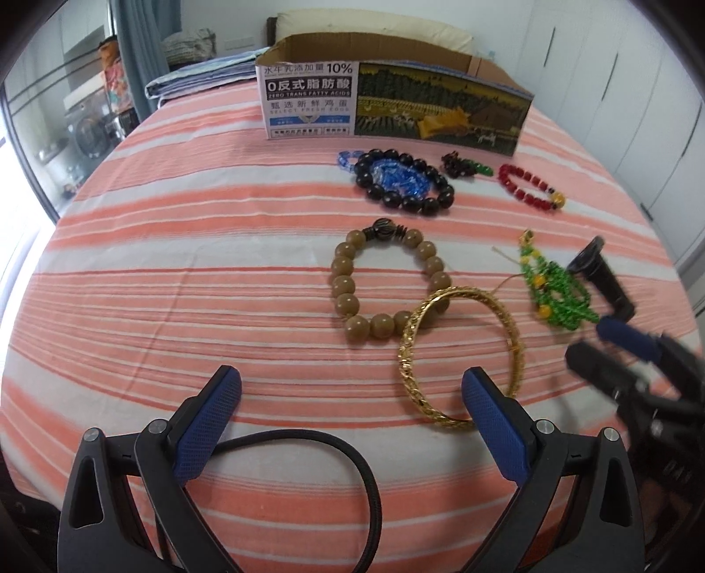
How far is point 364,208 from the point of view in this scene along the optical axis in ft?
0.58

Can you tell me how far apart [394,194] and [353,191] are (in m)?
0.03

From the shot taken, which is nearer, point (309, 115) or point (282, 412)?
point (282, 412)

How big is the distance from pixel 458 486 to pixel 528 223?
0.20 metres

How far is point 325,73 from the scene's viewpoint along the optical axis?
0.581 ft

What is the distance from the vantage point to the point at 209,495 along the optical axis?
0.263 feet

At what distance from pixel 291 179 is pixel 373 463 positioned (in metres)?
0.19

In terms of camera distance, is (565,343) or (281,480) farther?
(565,343)

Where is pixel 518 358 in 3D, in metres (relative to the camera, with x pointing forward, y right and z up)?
(0.118, 0.087, -0.034)

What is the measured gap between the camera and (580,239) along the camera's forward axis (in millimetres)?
183

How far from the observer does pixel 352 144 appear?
227mm

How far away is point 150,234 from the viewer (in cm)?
15.8

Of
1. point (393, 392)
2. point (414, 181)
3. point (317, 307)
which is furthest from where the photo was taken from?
point (414, 181)

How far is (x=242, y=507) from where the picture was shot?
0.08m

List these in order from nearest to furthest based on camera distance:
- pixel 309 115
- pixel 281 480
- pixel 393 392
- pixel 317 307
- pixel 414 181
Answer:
1. pixel 281 480
2. pixel 393 392
3. pixel 317 307
4. pixel 414 181
5. pixel 309 115

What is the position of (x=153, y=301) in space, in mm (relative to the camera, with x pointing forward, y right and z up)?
(129, -115, -5)

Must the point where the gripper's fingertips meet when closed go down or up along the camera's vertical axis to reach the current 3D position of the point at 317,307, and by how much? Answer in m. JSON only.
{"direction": "up", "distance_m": 0.027}

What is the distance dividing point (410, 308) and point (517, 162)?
25.3 cm

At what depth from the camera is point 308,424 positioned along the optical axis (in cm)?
10.4

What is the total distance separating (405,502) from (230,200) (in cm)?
21.0

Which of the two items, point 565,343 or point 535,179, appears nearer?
point 565,343

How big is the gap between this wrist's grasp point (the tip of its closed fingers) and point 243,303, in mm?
62

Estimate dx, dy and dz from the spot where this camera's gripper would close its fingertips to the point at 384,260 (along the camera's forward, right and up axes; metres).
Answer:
(0.022, 0.019, 0.053)

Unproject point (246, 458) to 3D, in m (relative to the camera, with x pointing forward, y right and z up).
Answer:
(0.092, -0.043, -0.069)

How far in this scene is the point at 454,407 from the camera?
109mm

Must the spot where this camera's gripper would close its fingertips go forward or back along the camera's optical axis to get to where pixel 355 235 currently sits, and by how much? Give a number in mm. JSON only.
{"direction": "forward", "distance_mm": 21}

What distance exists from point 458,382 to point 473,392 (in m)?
0.02
